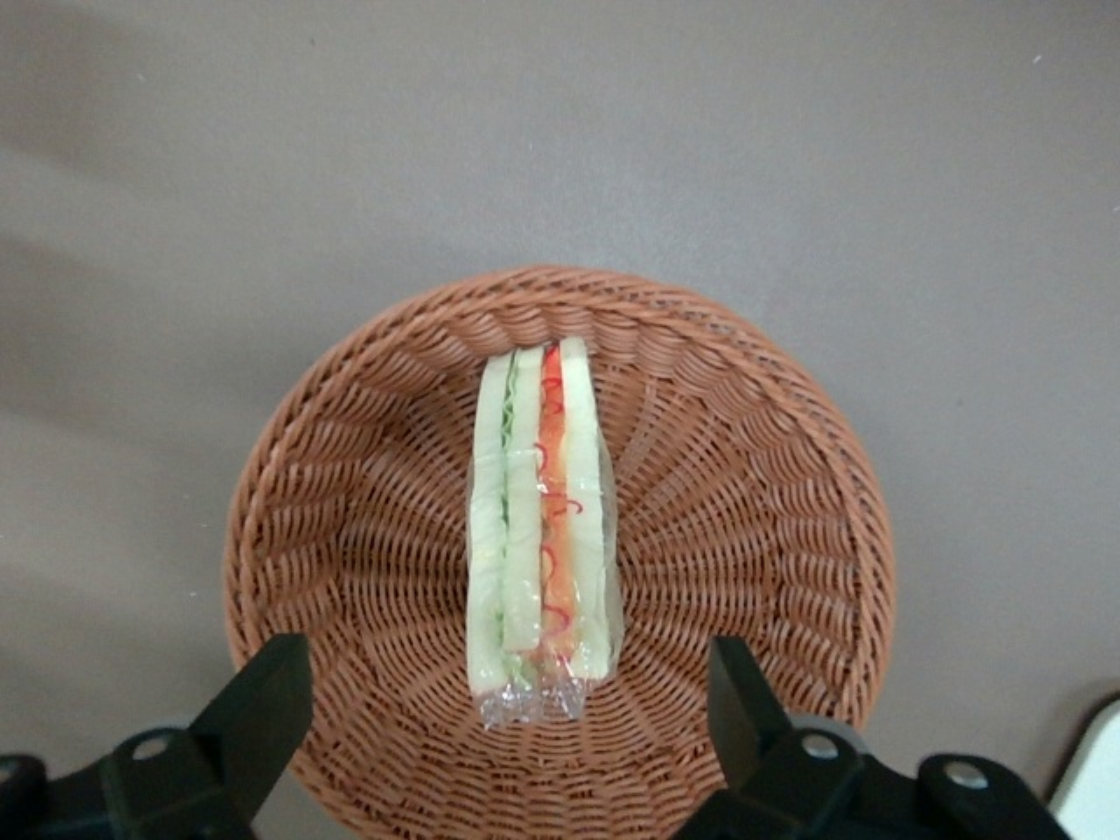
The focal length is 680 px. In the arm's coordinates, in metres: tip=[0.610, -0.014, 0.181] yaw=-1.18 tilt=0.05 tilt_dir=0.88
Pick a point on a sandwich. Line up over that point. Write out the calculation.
Sandwich: pixel (543, 525)
Going straight down, the gripper lands at: (533, 553)
Gap right in the picture ≈ 0.003 m
Gap up in the picture ≈ 0.007 m
Picture right, in the arm's axes = (cos(yaw), sin(yaw)) = (cos(-1.18), sin(-1.18)) = (0.381, -0.925)
Picture up, in the arm's axes = (-sin(yaw), cos(yaw)) = (0.925, 0.381)
Move = gap right × picture right + gap up × picture up = 0.003 × (0.381, -0.925) + 0.007 × (0.925, 0.381) = (0.008, 0.000) m
Goal = tip + move = (0.610, -0.014) + (0.008, 0.000) = (0.618, -0.014) m
Distance to move = √(0.008² + 0.000²) = 0.008 m
Already lined up (within 0.02 m)? 0.008 < 0.02, so yes
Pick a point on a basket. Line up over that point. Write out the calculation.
Basket: pixel (770, 525)
Going straight down, the gripper lands at: (533, 553)
Gap right in the picture ≈ 0.110 m
Gap up in the picture ≈ -0.018 m, ignoring height (the point only appears above the landing spot because of the viewpoint)
Picture right, in the arm's axes = (cos(yaw), sin(yaw)) = (cos(-1.18), sin(-1.18)) = (0.381, -0.925)
Picture up, in the arm's axes = (-sin(yaw), cos(yaw)) = (0.925, 0.381)
Move = gap right × picture right + gap up × picture up = 0.110 × (0.381, -0.925) + (-0.018) × (0.925, 0.381) = (0.025, -0.109) m
Goal = tip + move = (0.610, -0.014) + (0.025, -0.109) = (0.635, -0.123) m
Distance to move = √(0.025² + (-0.109)²) = 0.112 m
Already lined up (within 0.02 m)? 0.112 ≥ 0.02, so no
